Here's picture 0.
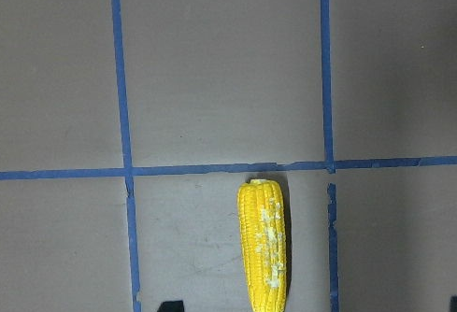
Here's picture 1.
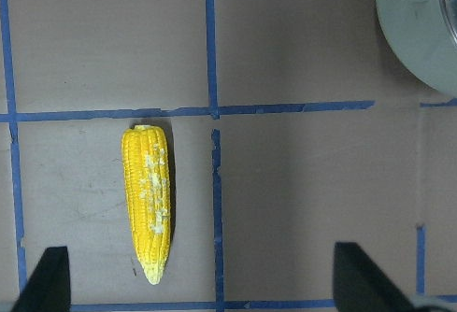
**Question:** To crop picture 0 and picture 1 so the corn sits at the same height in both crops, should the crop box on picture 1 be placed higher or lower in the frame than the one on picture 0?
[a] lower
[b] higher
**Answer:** b

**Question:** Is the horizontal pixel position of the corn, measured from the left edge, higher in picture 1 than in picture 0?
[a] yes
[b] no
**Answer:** b

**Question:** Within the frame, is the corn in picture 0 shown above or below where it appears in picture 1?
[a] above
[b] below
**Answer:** b

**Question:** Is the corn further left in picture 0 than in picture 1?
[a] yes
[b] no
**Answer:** b

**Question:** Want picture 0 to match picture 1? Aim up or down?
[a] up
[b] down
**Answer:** b

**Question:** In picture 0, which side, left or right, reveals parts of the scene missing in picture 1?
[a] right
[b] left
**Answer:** b

